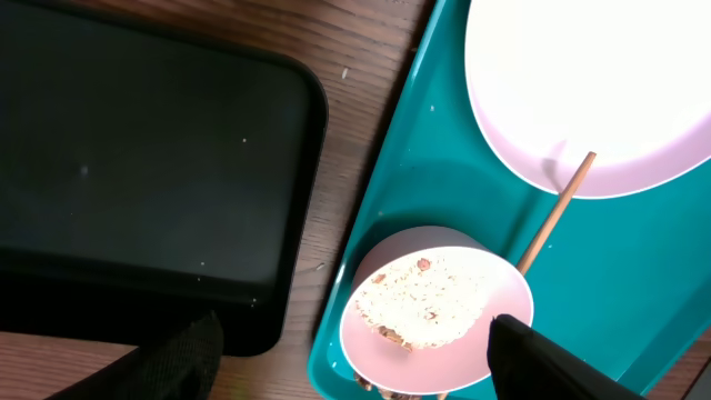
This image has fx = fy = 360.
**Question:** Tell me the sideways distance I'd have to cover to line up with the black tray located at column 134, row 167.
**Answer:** 5.1 in left, more or less.

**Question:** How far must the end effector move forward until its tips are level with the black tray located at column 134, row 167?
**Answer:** I'd say 5.0 in.

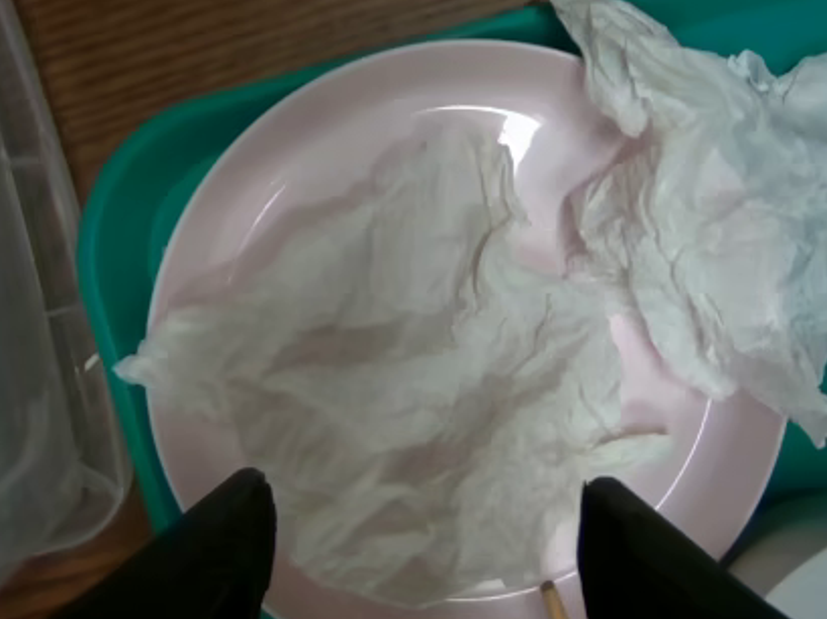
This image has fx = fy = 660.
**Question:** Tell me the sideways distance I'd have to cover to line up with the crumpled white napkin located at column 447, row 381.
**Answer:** 0.3 in right, more or less.

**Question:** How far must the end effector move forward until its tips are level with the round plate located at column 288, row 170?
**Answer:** I'd say 4.3 in.

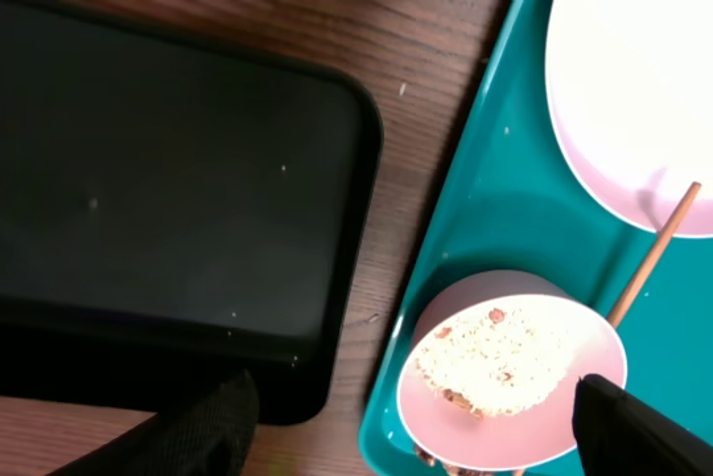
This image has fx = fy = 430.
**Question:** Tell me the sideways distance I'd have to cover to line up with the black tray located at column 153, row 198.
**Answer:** 5.1 in left, more or less.

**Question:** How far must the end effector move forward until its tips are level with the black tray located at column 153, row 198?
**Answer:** I'd say 5.0 in.

